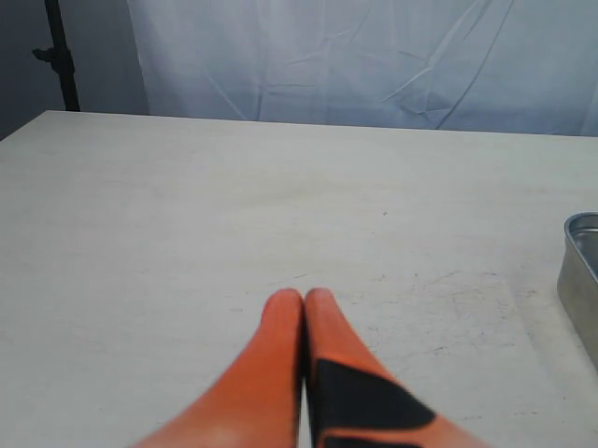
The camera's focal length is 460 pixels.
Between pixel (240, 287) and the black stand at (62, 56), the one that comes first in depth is pixel (240, 287).
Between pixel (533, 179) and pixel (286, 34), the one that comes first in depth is pixel (533, 179).
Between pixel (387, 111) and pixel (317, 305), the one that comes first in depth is pixel (317, 305).
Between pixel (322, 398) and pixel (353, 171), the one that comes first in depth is pixel (322, 398).
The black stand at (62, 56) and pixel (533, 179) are 69 cm apart.
